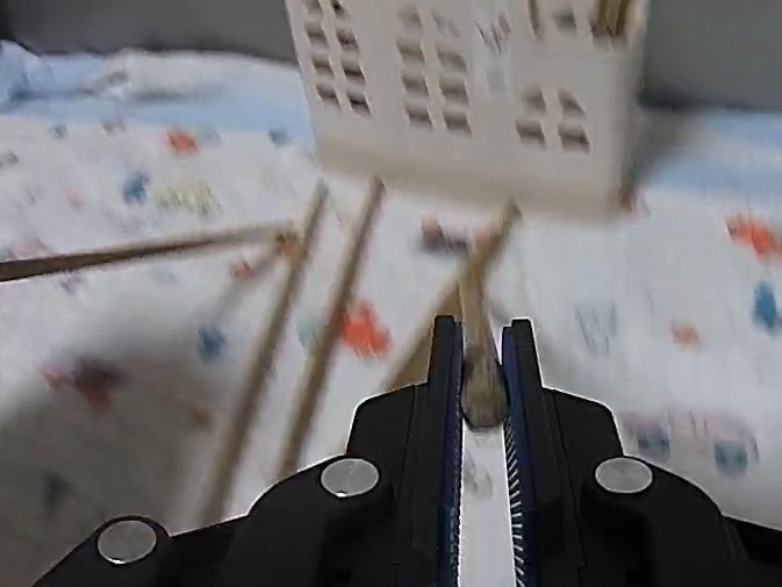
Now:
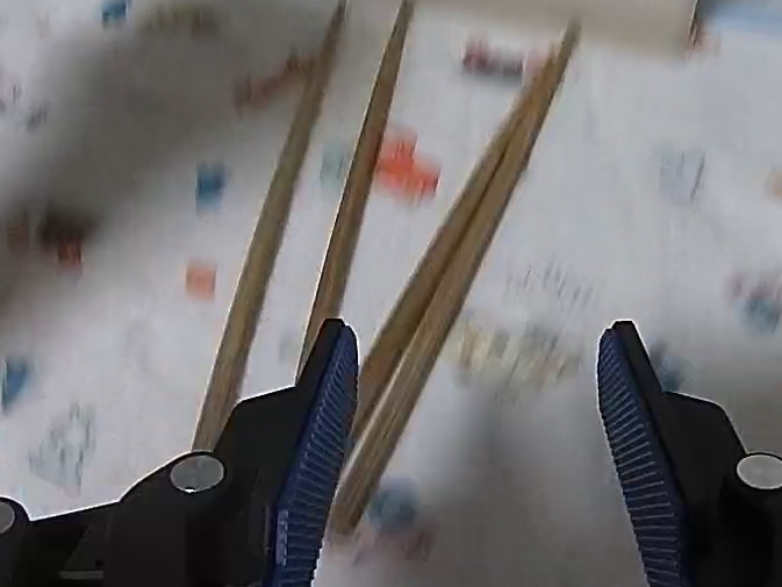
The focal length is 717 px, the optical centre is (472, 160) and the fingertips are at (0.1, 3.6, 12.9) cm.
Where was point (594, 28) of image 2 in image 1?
[531, 204]
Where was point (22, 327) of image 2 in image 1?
[61, 451]
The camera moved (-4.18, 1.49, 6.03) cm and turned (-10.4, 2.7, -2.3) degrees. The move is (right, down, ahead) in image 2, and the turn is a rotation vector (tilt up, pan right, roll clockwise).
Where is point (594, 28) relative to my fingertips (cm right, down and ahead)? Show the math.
In image 1: (531, 204)
Lens distortion: small
With the camera's turn undone = (531, 204) rotated by (10.4, -2.7, 2.3) degrees = (498, 75)
Parallax in x = 498 - 594 = -96 px
Pixels from centre = 498 - 472 = 26 px
Depth = (focal length * move right - pixels from centre * move ahead) / parallax = (717 * (-4.18) - 26 * 6.03) / (-96) = (-2997.06 - 156.78) / (-96) = -3153.84 / (-96) = 32.9 cm
Right of the camera ~ 5.7 cm
Down from the camera ~ -6.2 cm
From the fingertips = (right, down, depth) - fingertips = (5.7, -6.2, 32.9) - (0.1, 3.6, 12.9) = (5.6, -9.8, 20.0) cm
Would closing now pinch that exact spot? no
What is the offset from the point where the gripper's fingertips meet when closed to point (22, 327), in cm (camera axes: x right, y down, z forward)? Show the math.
In image 1: (61, 451)
Lens distortion: too large to triangulate
Depth by eye ~ 21.1 cm
Right of the camera ~ -15.8 cm
Down from the camera ~ 5.9 cm
From the fingertips = (right, down, depth) - fingertips = (-15.8, 5.9, 21.1) - (0.1, 3.6, 12.9) = (-15.9, 2.3, 8.2) cm
Would closing now pinch that exact spot? no
